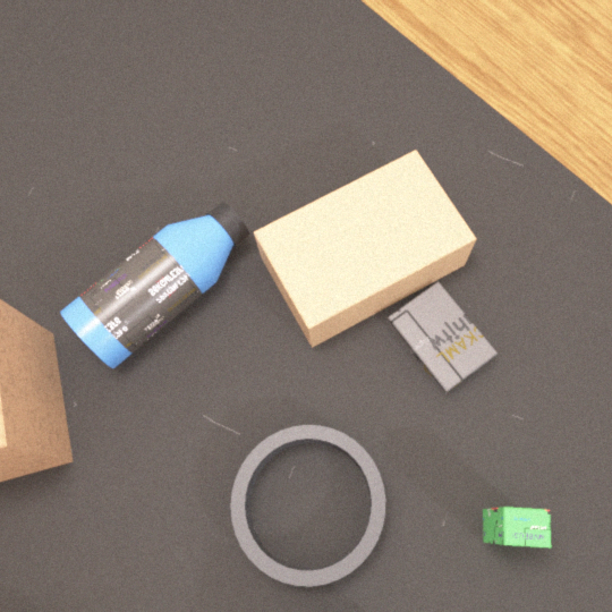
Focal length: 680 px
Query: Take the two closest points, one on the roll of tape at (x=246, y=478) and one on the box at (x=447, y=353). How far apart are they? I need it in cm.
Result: 6.6
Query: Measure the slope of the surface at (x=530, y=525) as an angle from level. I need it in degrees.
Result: 0
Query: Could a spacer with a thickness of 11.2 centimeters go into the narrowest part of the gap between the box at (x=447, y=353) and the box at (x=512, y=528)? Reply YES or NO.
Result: NO.
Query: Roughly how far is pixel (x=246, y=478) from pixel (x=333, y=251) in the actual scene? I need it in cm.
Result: 15.1
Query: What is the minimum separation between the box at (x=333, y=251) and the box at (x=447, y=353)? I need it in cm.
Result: 0.4
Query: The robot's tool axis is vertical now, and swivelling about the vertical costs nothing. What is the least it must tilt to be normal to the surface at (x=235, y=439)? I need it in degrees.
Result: 0
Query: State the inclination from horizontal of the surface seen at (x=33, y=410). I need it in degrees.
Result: 90
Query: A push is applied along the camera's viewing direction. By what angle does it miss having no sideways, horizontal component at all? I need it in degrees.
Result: 18
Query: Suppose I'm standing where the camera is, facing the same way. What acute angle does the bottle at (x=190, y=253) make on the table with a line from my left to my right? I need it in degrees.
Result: 42
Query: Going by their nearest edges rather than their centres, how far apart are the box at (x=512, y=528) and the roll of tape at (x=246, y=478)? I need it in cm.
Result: 6.2
